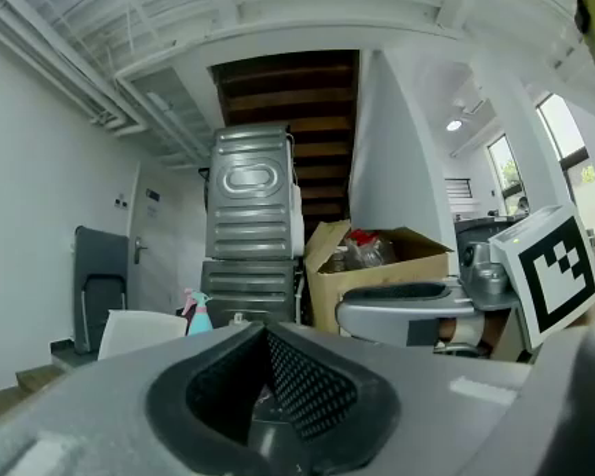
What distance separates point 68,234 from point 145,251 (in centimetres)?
111.7

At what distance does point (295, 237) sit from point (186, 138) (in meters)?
2.061

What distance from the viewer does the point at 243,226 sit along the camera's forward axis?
1077 mm

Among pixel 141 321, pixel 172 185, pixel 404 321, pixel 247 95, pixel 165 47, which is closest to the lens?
pixel 404 321

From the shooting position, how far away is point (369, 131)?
185.3 centimetres

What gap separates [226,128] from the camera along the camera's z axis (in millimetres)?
1146

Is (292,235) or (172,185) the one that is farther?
(172,185)

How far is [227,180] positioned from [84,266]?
1.493 m

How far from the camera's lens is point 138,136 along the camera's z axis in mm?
1990

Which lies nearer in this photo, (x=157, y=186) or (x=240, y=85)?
(x=240, y=85)

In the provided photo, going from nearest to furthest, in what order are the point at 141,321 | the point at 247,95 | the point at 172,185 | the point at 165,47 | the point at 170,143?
1. the point at 141,321
2. the point at 165,47
3. the point at 247,95
4. the point at 170,143
5. the point at 172,185

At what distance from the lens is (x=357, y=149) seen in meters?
2.270

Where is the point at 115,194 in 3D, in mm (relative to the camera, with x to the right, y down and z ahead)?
(-1964, -456, 1702)

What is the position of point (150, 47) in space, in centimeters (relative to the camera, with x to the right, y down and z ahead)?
(-112.7, -156.5, 102.5)

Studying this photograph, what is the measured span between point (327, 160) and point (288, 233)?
1457 millimetres

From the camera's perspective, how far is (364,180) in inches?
86.70

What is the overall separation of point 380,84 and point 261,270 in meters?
1.685

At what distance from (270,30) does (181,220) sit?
118.49 inches

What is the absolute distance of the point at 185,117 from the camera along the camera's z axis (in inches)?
79.81

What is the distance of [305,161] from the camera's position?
7.235ft

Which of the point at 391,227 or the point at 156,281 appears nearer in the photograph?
the point at 391,227

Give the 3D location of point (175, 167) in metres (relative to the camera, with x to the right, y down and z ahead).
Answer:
(-1.828, -1.081, 2.696)

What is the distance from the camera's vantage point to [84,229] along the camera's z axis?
1.207 m
